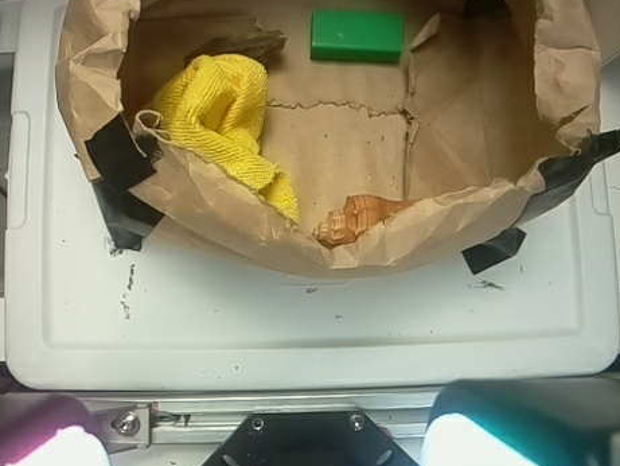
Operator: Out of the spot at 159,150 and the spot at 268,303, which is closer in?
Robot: The nearer one is the spot at 159,150.
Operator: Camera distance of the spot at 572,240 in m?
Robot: The camera is 0.311 m from the spot at 572,240.
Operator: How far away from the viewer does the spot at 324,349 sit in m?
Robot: The camera is 0.282 m from the spot at 324,349.
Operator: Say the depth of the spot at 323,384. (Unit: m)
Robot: Roughly 0.278 m from the viewpoint.
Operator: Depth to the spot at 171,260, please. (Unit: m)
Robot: Around 0.281 m.
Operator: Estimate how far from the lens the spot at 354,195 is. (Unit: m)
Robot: About 0.299 m from the camera.
